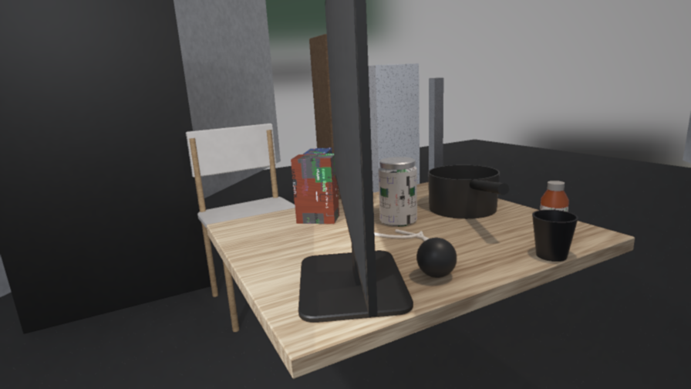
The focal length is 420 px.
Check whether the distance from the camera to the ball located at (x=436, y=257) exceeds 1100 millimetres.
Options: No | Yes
No
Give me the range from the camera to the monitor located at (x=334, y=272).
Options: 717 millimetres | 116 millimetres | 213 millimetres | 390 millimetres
717 millimetres
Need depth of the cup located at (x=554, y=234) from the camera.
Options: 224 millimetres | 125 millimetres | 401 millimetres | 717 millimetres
717 millimetres
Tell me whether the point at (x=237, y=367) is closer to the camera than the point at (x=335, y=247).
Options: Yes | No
No
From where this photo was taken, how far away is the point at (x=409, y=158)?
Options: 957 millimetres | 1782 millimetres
957 millimetres
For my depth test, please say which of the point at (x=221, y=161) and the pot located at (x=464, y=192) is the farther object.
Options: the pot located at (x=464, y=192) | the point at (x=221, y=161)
the point at (x=221, y=161)
